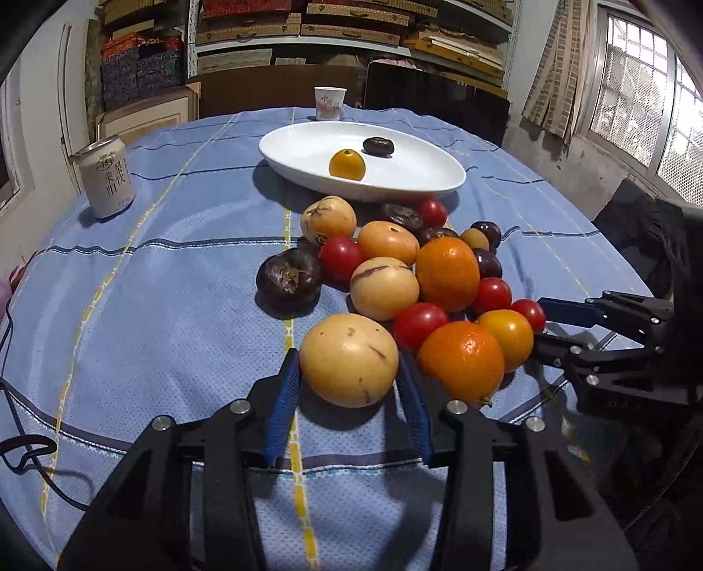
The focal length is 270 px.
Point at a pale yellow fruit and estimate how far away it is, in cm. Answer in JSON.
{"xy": [349, 359], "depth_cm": 9.9}
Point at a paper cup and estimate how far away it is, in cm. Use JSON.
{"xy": [330, 102], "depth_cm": 49.4}
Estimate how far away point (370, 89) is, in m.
1.120
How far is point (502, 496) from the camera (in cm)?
8.4
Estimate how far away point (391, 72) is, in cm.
105.7
